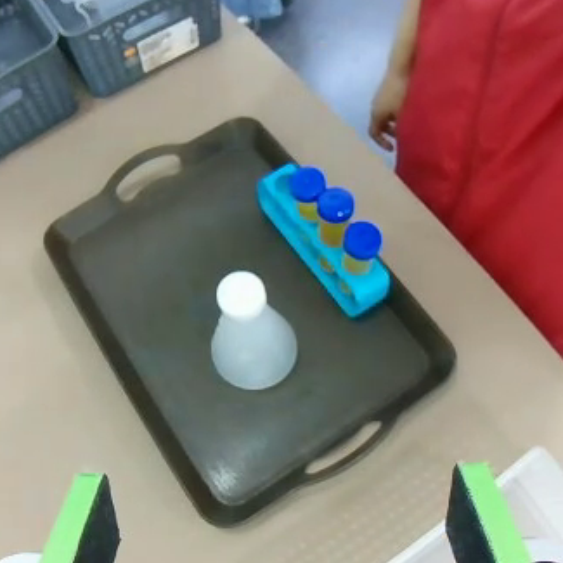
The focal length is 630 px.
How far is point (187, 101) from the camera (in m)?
0.78
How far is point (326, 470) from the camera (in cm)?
53.9
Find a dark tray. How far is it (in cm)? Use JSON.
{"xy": [142, 258], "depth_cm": 67.9}
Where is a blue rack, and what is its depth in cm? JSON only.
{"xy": [359, 293], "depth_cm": 59.0}
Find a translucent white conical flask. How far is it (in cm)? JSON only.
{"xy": [255, 349], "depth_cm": 55.2}
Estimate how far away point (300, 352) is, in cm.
62.2
